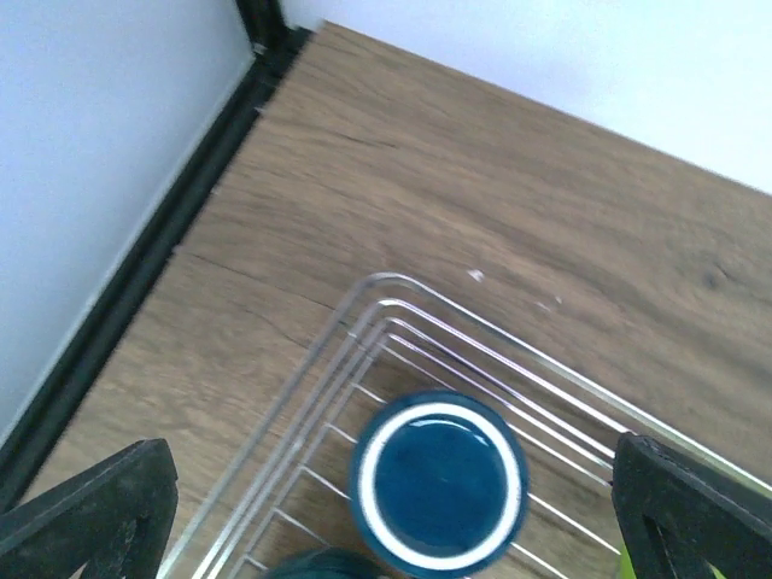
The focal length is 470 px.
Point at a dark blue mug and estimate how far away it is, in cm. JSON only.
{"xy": [438, 477], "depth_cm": 21.8}
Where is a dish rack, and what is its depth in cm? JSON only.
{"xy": [398, 338], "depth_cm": 34.0}
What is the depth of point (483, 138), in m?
0.386
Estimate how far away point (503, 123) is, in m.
0.390
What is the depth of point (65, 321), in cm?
37.4
